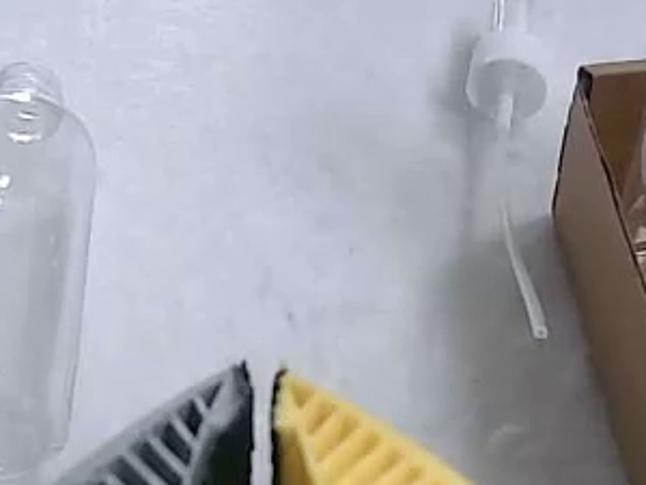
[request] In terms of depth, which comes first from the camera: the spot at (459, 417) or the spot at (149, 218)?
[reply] The spot at (459, 417) is the nearer one.
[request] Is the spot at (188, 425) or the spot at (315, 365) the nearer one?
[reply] Going with the spot at (188, 425).
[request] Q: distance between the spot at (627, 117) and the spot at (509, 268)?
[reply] Looks like 50 millimeters.
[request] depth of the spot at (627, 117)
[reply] Depth: 230 millimeters.
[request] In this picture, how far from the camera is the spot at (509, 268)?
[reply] About 255 millimeters.
